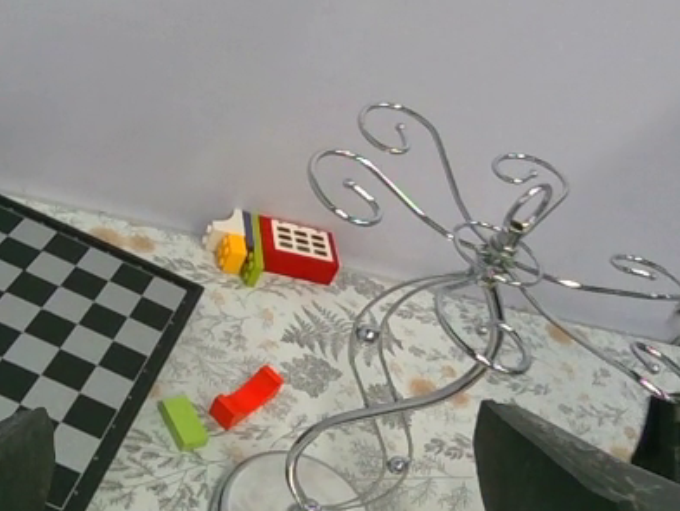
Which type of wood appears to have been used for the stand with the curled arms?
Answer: The stand with the curled arms is not wooden; it appears to be made of shiny, silver-coloured metal.
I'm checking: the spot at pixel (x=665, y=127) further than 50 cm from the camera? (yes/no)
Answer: Yes.
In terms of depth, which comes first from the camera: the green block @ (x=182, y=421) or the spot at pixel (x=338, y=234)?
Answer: green block @ (x=182, y=421)
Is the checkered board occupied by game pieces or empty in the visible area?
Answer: Empty
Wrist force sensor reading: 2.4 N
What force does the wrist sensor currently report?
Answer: 2.4 N
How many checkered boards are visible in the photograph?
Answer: There is one checkered board visible.
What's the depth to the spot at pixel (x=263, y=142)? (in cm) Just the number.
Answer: 82.4
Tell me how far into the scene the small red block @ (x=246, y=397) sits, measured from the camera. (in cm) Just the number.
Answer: 68.9
